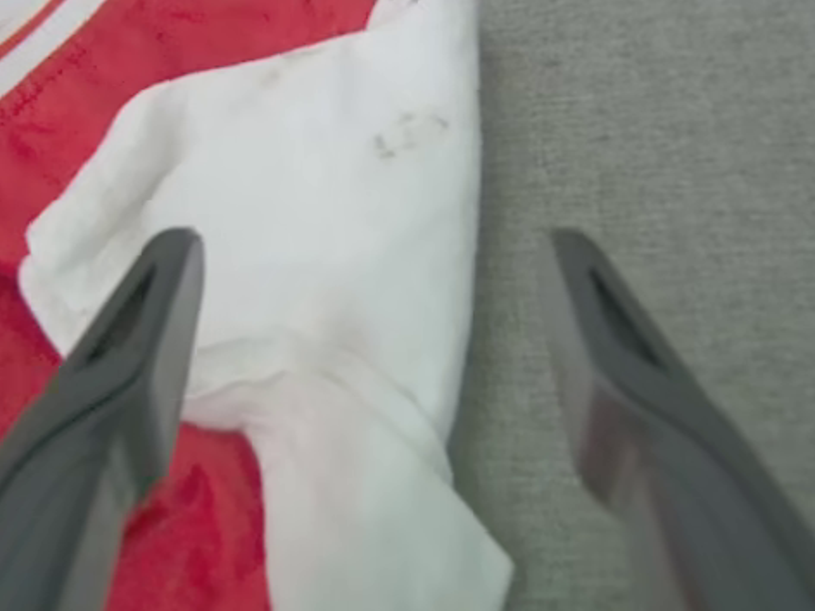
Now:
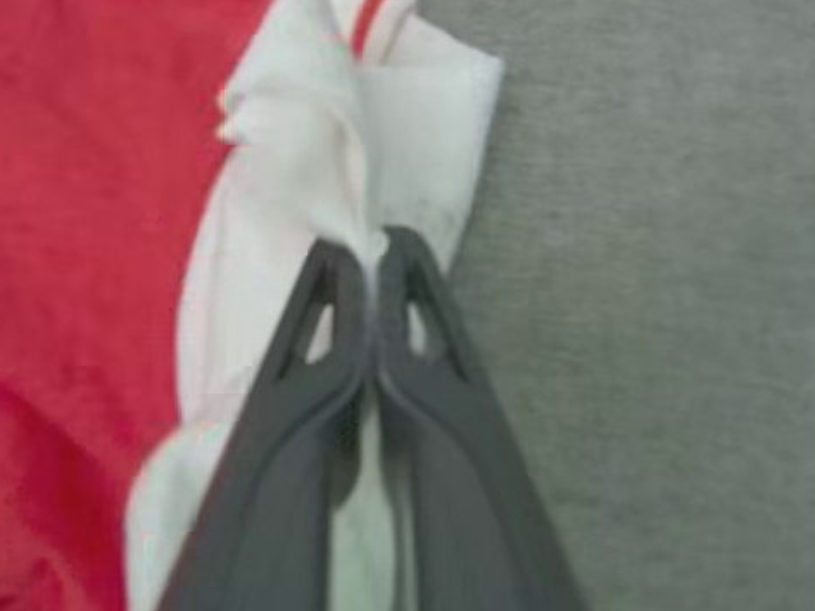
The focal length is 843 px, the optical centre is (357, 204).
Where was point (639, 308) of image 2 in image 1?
[694, 200]
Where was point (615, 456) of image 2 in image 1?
[699, 327]
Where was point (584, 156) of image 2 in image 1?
[620, 88]
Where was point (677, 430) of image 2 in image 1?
[752, 296]
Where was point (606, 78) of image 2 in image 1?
[627, 27]
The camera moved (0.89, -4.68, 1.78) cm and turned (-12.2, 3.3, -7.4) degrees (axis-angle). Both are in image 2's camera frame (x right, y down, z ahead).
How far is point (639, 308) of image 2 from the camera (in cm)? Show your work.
In image 1: (694, 200)
Lens distortion: small
Corrected for the turn = (694, 200) rotated by (12.2, -3.3, 7.4) degrees = (654, 61)
Disparity in y = 61 − 308 = -247 px
Pixels from centre = 61 − 204 = -143 px
Depth = (focal length × move down − pixels from centre × move ahead) ÷ disparity = (843 × (-4.68) − (-143) × 1.78) ÷ (-247) = (-3945.24 − (-254.54)) ÷ (-247) = -3690.7 ÷ (-247) = 14.9 cm
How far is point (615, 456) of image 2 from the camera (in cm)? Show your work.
In image 1: (699, 327)
Lens distortion: small
Corrected for the turn = (699, 327) rotated by (12.2, -3.3, 7.4) degrees = (633, 185)
Disparity in y = 185 − 456 = -271 px
Pixels from centre = 185 − 204 = -19 px
Depth = (focal length × move down − pixels from centre × move ahead) ÷ disparity = (843 × (-4.68) − (-19) × 1.78) ÷ (-271) = (-3945.24 − (-33.82)) ÷ (-271) = -3911.42 ÷ (-271) = 14.4 cm
